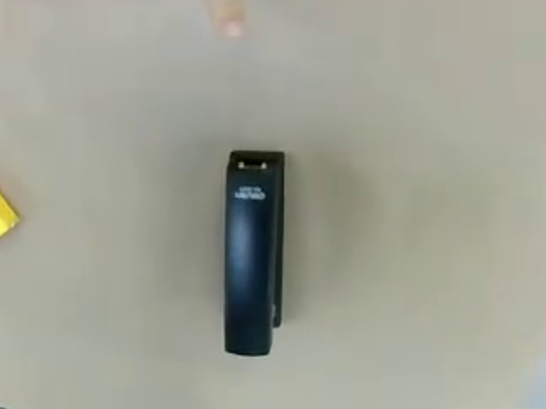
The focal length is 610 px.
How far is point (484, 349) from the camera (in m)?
0.395
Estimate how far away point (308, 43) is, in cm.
32.3
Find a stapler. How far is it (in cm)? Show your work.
Pixel: (252, 252)
Opposite edges: (252, 355), (255, 151)
Size in pixels = √((255 - 252)² + (355 - 151)²) = 204 px
Physical size ≈ 11.9 cm
Distance from the camera = focal length · physical size / size in pixels = 610 · 11.9 / 204 = 35.6 cm
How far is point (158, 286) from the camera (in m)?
0.417
